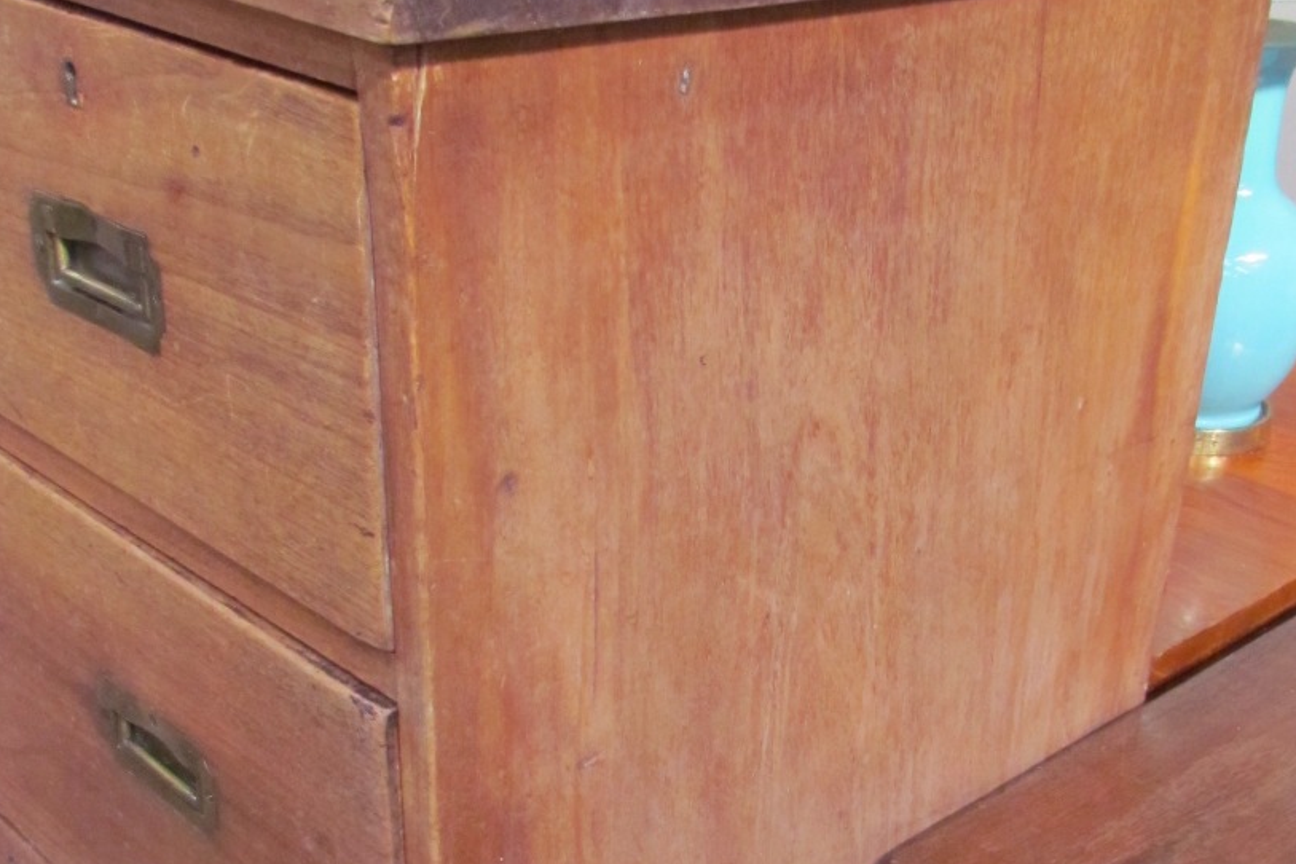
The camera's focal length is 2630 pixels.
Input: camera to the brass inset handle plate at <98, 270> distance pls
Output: The camera is 1.34 meters from the brass inset handle plate at <98, 270>.
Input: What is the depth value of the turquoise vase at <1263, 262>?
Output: Estimated at 1.74 meters.
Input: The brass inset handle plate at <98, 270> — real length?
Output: That's around 0.10 meters.
